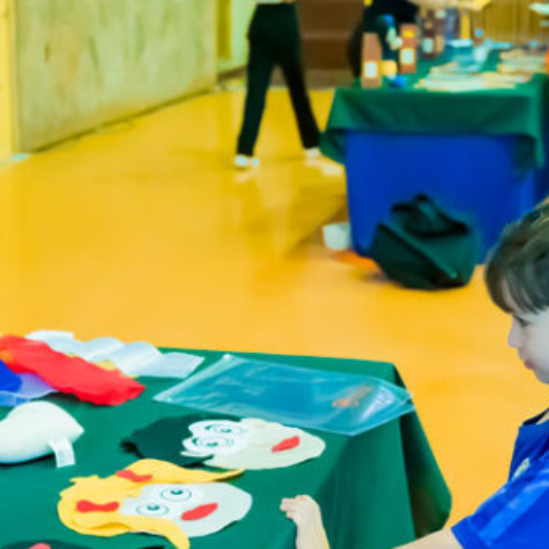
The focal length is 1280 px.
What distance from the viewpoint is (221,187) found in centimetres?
705

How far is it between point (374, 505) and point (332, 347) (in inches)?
102

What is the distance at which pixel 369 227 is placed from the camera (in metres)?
5.52

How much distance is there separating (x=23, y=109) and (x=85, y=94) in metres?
0.96

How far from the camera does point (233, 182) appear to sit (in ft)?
23.6

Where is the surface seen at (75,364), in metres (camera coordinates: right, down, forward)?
(-0.28, 0.13, 1.78)

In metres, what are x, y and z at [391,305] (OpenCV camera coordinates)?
(0.44, 0.12, 4.85)

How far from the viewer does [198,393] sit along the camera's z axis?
176 centimetres

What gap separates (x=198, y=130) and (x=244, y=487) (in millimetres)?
7793

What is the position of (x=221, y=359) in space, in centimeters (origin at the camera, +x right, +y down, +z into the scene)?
(-8, 13, 192)

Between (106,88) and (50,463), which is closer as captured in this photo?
(50,463)

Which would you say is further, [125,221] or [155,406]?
[125,221]

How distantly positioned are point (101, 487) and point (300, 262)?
4045 millimetres

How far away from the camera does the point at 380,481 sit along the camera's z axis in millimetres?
1767

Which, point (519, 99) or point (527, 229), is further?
point (519, 99)

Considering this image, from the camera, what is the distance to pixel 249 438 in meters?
1.58

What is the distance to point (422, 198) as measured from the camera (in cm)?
527

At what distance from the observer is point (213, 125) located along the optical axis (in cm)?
934

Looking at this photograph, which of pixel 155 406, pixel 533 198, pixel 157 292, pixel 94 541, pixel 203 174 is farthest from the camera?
pixel 203 174

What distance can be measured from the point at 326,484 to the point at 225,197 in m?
5.35

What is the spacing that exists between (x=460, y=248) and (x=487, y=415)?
152cm

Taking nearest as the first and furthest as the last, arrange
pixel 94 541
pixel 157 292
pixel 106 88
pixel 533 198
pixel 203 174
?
pixel 94 541, pixel 157 292, pixel 533 198, pixel 203 174, pixel 106 88

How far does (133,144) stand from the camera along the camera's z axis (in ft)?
28.1
